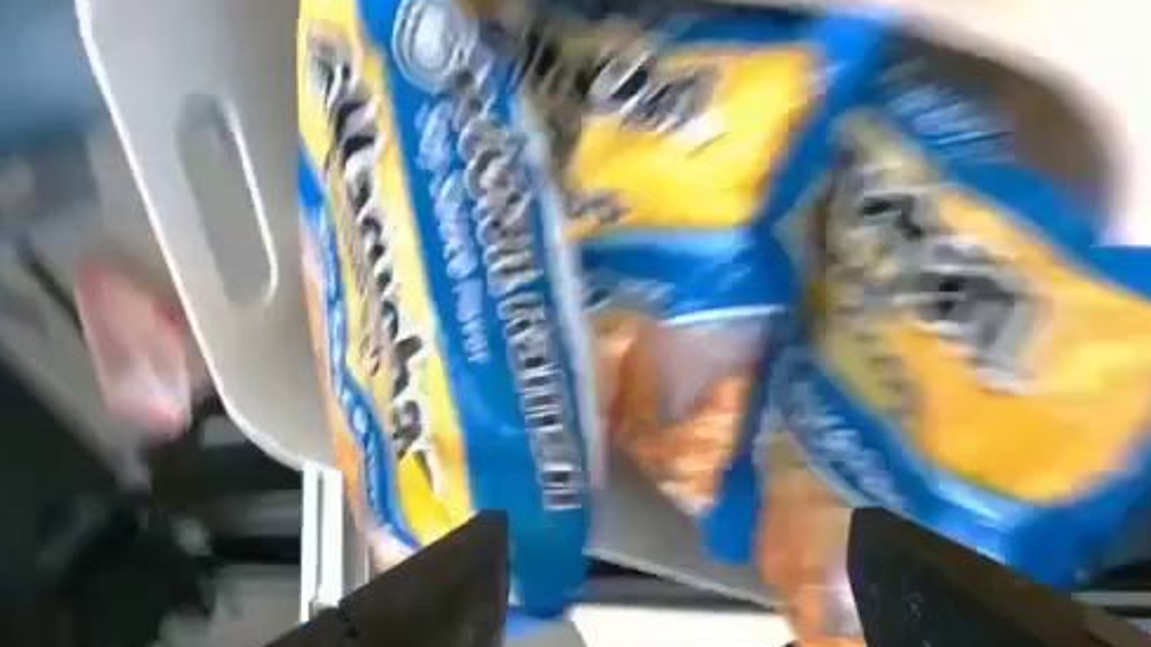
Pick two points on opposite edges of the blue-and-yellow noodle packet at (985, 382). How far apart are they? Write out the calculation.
Physical size ≈ 7.5 cm
Endpoints: (788, 165), (1119, 530)
Size in the image = sqrt((1119 - 788)^2 + (530 - 165)^2) = 493 px
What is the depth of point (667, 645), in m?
0.35
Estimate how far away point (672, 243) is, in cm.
14.2
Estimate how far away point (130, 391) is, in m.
1.84
